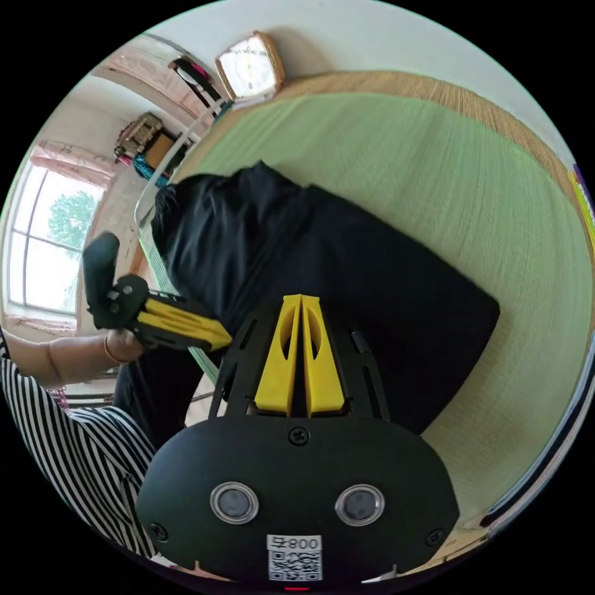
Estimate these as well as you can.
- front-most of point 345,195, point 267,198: point 345,195
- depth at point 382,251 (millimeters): 172
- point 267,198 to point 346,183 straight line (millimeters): 125
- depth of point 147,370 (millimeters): 293
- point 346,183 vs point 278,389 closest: point 278,389
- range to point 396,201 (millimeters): 177
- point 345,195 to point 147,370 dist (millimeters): 518
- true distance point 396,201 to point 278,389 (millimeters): 239
